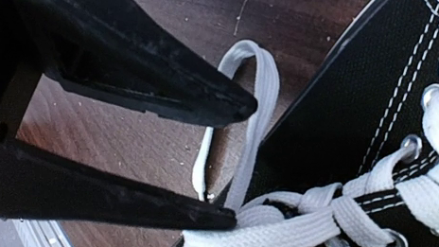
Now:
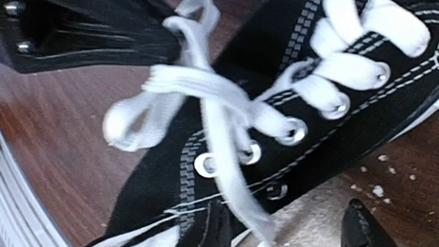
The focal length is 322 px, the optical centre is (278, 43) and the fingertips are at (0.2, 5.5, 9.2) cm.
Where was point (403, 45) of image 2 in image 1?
out of view
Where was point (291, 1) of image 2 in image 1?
[383, 51]
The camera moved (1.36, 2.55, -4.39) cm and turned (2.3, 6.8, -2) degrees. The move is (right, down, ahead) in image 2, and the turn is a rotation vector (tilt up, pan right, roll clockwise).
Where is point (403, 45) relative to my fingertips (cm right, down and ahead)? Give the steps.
In image 1: out of view, so can't triangulate
Estimated depth ~ 9.4 cm
Right of the camera ~ 3.9 cm
Down from the camera ~ 0.1 cm
Offset = (right, down, depth) - fingertips = (3.9, 0.1, 9.4) - (0.2, 5.5, 9.2) = (3.7, -5.4, 0.2) cm
Between the fingers? no
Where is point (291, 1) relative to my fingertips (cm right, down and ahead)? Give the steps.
In image 1: (383, 51)
Lens distortion: small
Corrected for the turn = (383, 51) rotated by (-2.3, -6.8, 2) degrees = (342, 66)
Parallax in y = 66 - 1 = 65 px
Pixels from centre = 66 - 43 = 23 px
Depth = (focal length * move down - pixels from centre * move ahead) / parallax = (322 * 2.55 - 23 * (-4.39)) / 65 = (821.1 - (-100.97)) / 65 = 922.07 / 65 = 14.2 cm
Right of the camera = (x - centre x) * depth / focal length = (291 - 278) * 14.2 / 322 = 0.6 cm
Down from the camera = (y - centre y) * depth / focal length = (1 - 43) * 14.2 / 322 = -1.9 cm
Offset = (right, down, depth) - fingertips = (0.6, -1.9, 14.2) - (0.2, 5.5, 9.2) = (0.4, -7.4, 5.0) cm
Between the fingers? no
